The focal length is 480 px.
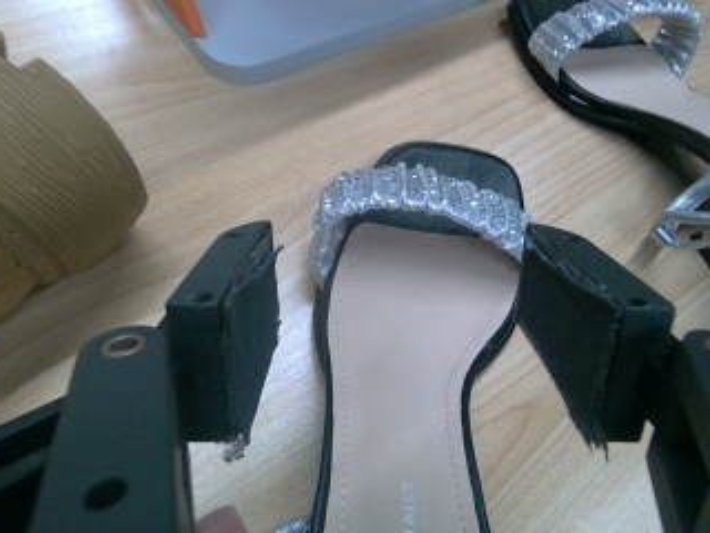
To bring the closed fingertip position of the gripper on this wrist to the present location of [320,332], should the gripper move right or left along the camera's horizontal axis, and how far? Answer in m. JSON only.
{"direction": "left", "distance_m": 0.021}

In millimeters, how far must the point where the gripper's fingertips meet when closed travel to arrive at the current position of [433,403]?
77

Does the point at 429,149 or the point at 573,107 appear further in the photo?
the point at 573,107

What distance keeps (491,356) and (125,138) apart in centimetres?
19.4

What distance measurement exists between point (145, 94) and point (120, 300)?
0.371ft

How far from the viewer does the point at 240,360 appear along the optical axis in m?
0.08

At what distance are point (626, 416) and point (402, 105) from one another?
222 millimetres

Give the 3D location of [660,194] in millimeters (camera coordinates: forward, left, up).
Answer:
(267, -173, 41)

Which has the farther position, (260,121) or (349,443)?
(260,121)

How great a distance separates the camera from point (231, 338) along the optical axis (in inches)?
3.14

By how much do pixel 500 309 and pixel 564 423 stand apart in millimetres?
54

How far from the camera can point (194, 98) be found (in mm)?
247

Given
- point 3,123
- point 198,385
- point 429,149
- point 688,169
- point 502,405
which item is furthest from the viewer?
point 688,169

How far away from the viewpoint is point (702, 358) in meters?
0.07

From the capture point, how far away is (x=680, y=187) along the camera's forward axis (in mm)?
273

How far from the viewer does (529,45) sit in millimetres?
291

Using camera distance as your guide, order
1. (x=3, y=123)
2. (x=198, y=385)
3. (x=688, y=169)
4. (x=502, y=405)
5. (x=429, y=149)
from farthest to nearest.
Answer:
(x=688, y=169)
(x=429, y=149)
(x=502, y=405)
(x=3, y=123)
(x=198, y=385)

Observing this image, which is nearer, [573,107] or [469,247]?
[469,247]

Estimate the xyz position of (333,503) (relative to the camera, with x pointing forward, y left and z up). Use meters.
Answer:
(0.133, 0.006, -0.065)

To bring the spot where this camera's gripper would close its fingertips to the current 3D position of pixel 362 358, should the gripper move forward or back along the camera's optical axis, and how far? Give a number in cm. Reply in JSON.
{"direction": "forward", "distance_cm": 6.4}

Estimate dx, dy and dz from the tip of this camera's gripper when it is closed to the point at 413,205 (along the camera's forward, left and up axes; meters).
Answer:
(0.070, -0.014, 0.018)

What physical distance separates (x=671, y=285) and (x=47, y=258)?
0.885 feet

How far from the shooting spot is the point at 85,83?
9.52 inches

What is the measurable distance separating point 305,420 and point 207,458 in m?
0.04

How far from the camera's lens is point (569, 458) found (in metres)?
0.19

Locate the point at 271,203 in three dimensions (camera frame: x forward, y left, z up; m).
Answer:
(0.225, 0.038, 0.029)

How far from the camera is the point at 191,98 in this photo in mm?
247
